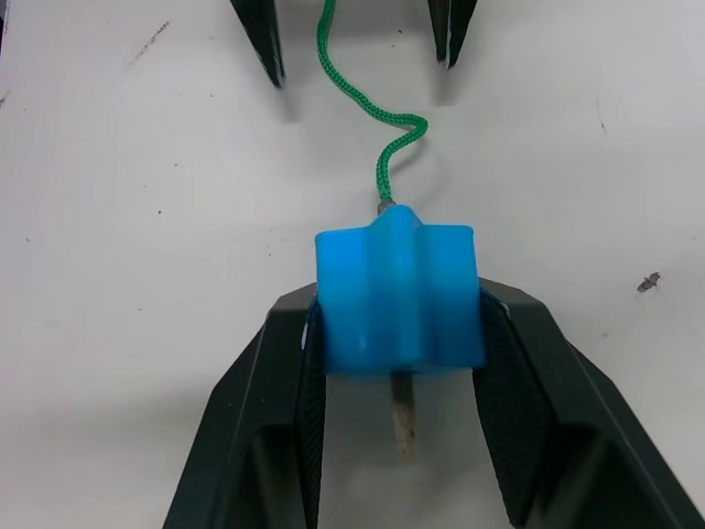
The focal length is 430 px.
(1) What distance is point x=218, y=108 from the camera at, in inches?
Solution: 4.9
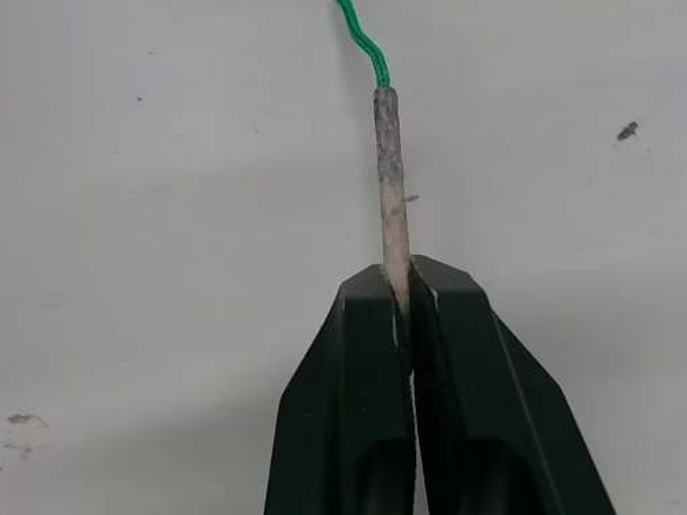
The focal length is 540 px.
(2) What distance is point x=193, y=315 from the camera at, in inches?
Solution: 4.7
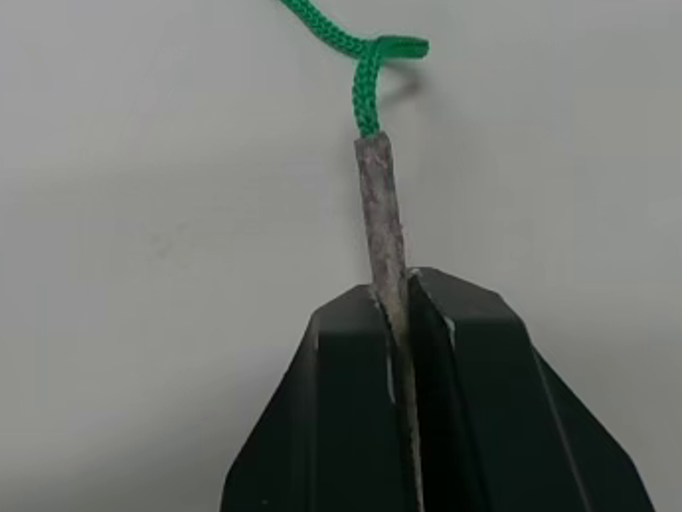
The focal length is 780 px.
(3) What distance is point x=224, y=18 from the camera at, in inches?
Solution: 4.9
